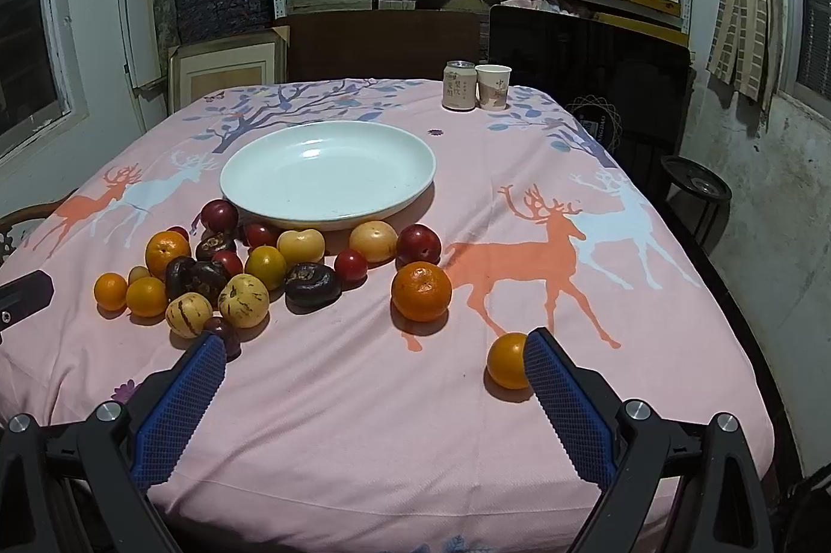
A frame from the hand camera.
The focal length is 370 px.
If they were matching objects, which would take up more pixels in this wrist-camera shot, the can at (459, 73) or the dark stool at (690, 175)? the can
Suppose you skip the can at (459, 73) except when it is nearer the camera than the small stray orange citrus fruit at (111, 287). Do you skip the can at (459, 73)? yes
If you cropped rows off the bottom of the photo one at a time, which of the dark stool at (690, 175) or the can at (459, 73) would disappear first? the dark stool
Moving rightward in the image from the paper cup at (493, 78), is the gripper heading toward or away from the small stray orange citrus fruit at (111, 287)? away from
Which side edge of the image is the small stray orange citrus fruit at (111, 287) close to, right or left? left
Drag the dark stool at (690, 175) horizontally toward the nearest side edge of the frame. Which of its sides is at the back, right or left? left
